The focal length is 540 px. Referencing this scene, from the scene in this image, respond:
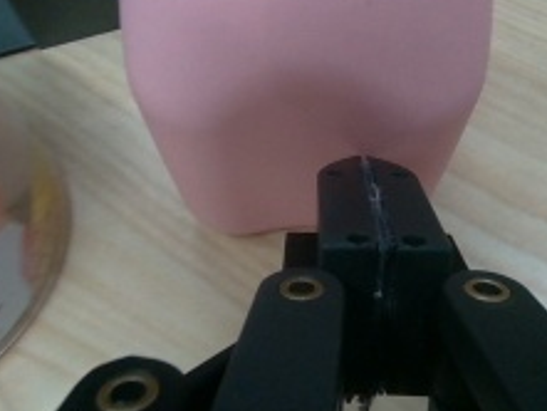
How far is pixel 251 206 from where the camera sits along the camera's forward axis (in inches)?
4.81

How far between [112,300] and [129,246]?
16 mm

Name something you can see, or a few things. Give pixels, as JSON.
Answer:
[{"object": "pink pump bottle", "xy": [310, 43]}]

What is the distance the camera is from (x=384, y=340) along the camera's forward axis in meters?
0.08

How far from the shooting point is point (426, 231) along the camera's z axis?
81 millimetres

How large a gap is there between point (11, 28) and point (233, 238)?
0.369 ft

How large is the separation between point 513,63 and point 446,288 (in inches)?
5.15

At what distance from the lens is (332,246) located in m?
0.08

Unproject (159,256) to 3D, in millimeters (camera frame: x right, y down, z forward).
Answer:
(-31, 14, 151)

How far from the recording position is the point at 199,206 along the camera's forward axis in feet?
0.47

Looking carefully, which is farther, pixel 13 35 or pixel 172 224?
pixel 13 35

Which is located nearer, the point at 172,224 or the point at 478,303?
the point at 478,303

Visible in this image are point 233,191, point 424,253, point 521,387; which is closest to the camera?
point 521,387

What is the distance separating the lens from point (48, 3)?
171 mm

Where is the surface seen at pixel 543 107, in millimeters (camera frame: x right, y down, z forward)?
(87, -32, 166)

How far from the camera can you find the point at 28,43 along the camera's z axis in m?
0.18

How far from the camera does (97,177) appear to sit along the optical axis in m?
0.16

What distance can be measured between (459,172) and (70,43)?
0.448 feet
